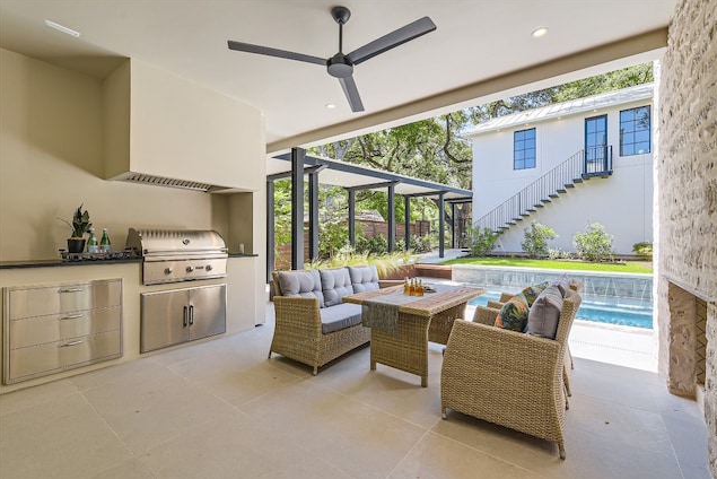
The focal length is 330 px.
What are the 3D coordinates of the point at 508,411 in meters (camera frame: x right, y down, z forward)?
(0.98, 1.12, 2.18)

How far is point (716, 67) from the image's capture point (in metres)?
1.79

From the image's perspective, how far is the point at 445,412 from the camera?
8.04 feet

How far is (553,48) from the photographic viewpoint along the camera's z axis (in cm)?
322

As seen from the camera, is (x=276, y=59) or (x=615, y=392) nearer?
(x=615, y=392)

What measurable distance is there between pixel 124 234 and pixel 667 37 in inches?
233

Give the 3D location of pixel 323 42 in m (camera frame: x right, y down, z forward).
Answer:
(-0.33, -1.87, 3.16)

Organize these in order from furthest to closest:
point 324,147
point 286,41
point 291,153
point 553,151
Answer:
point 324,147
point 553,151
point 291,153
point 286,41

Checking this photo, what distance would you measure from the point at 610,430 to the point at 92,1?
4.98 m

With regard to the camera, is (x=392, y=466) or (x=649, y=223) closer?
(x=392, y=466)

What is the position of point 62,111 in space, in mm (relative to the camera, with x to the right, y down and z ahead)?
(-3269, -1417, 3692)

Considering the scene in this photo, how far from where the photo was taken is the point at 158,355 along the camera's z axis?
3.76 meters

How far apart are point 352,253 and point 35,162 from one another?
5.46 m

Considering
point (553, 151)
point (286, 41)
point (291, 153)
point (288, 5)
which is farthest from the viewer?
point (553, 151)

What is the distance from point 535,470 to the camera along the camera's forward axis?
191 centimetres

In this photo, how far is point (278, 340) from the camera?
11.6 feet

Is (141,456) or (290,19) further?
(290,19)

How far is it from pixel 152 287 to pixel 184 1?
112 inches

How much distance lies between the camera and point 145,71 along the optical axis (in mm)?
3536

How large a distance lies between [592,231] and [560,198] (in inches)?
63.9

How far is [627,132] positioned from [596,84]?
5.01 metres

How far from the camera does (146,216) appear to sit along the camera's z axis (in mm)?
4297

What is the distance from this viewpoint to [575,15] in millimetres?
2734
